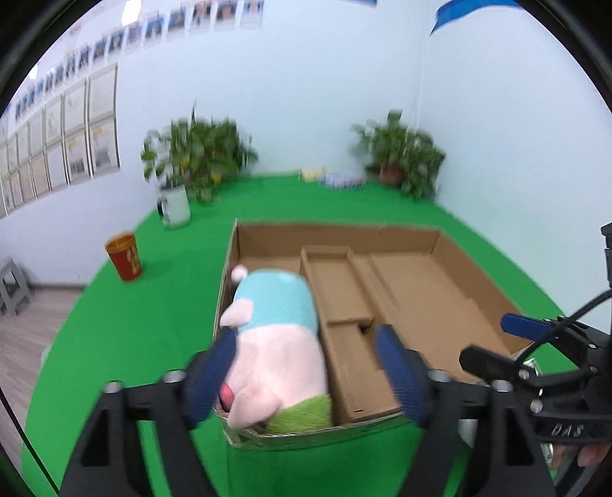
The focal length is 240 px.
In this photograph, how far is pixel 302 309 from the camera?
24.0cm

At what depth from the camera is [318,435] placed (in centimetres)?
16.4

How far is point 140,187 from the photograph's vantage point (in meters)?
1.13

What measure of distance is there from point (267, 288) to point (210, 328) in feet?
0.52

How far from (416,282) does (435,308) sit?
80 millimetres

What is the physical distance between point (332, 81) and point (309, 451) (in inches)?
57.74

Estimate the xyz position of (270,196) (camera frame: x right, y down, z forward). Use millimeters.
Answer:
(-140, -271, 889)

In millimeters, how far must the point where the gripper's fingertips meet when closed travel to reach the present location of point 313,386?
86

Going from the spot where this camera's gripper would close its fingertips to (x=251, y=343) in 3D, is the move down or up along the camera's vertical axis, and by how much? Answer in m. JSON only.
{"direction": "down", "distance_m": 0.032}

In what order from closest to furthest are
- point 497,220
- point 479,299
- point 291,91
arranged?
point 479,299, point 497,220, point 291,91

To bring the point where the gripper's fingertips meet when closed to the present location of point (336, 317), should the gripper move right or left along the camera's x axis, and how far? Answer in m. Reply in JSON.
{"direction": "right", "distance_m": 0.039}

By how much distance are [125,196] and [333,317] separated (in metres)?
1.54

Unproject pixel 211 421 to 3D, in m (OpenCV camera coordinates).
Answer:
(-0.109, 0.180, 0.211)

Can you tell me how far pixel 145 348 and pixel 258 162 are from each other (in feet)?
3.84

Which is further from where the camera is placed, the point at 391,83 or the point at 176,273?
the point at 391,83

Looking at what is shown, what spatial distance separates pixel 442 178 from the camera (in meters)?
1.00

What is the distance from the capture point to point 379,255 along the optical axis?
530 millimetres

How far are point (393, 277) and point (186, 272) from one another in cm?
42.9

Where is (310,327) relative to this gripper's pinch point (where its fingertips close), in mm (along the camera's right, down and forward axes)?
(4, 28, 101)

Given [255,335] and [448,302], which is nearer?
[255,335]

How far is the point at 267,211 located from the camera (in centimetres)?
74.5

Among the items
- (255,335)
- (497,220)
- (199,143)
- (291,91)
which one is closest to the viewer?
(255,335)

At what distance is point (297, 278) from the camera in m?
0.28

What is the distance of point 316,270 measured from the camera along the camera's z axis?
373 millimetres

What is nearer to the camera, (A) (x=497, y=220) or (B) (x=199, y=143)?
(A) (x=497, y=220)

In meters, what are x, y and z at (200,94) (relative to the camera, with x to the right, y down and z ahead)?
(-0.573, -0.925, 0.924)

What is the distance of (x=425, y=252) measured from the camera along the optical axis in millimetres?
557
